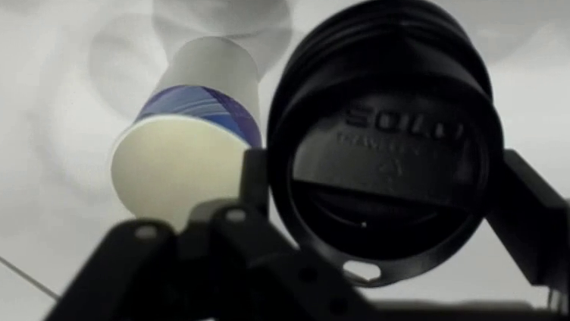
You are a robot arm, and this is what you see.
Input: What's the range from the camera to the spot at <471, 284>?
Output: 446 millimetres
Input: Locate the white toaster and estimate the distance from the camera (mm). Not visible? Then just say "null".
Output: null
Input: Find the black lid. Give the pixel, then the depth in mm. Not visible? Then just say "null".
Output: <392, 120>, 140 millimetres
